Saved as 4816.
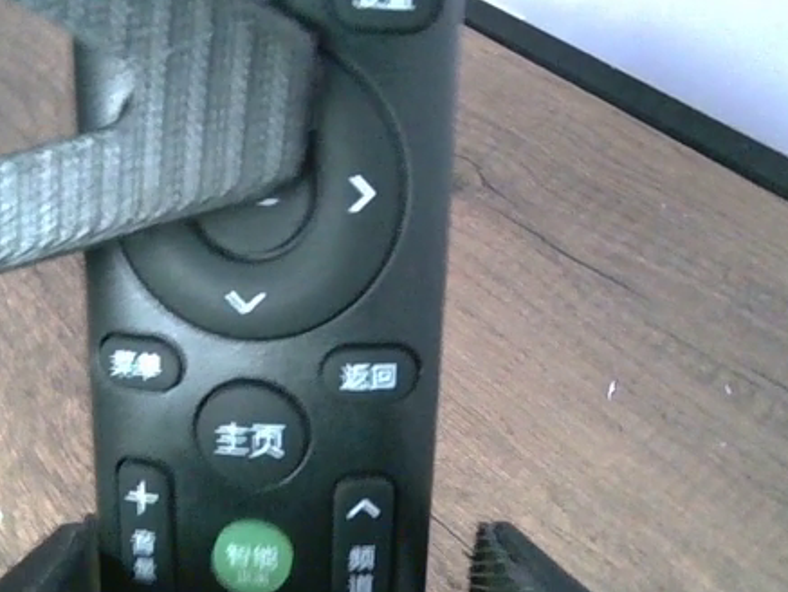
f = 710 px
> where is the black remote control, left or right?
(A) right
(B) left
B
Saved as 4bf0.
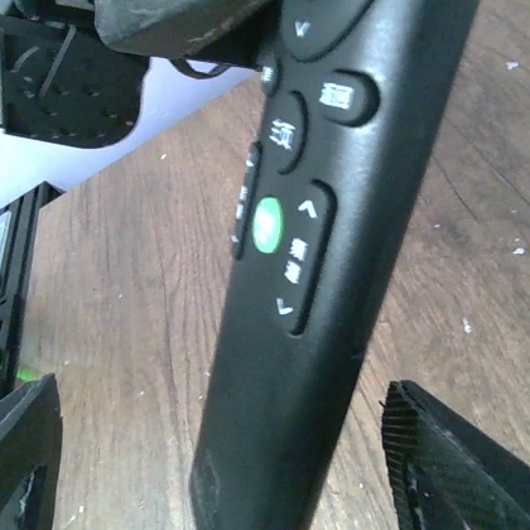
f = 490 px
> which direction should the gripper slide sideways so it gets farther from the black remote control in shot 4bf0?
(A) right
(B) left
B
